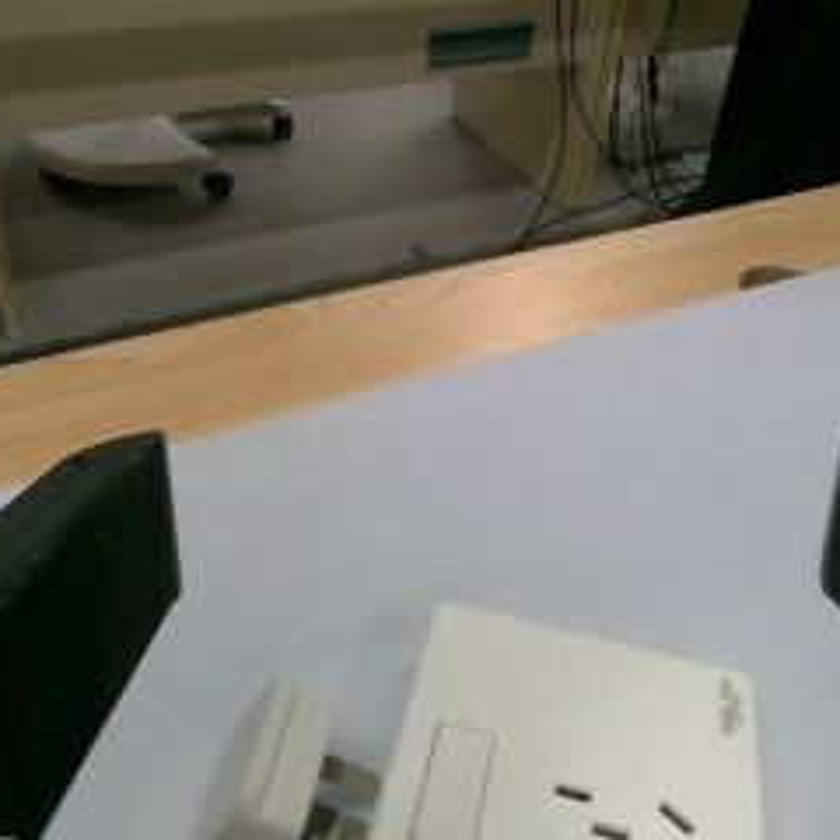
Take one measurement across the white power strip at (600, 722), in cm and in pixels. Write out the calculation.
Physical size ~ 8.6 cm
Opposite edges: (404, 722), (754, 722)
Size in the image = 754 - 404 = 350 px
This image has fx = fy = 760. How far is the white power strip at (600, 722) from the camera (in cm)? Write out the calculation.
Distance from the camera = focal length * physical size / size in the image = 760 * 8.6 / 350 = 18.7 cm
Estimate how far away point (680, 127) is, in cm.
190.3
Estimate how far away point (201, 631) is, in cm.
22.5
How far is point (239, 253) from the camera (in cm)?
153.2
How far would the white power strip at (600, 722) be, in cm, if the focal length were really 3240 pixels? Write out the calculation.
Distance from the camera = focal length * physical size / size in the image = 3240 * 8.6 / 350 = 79.6 cm
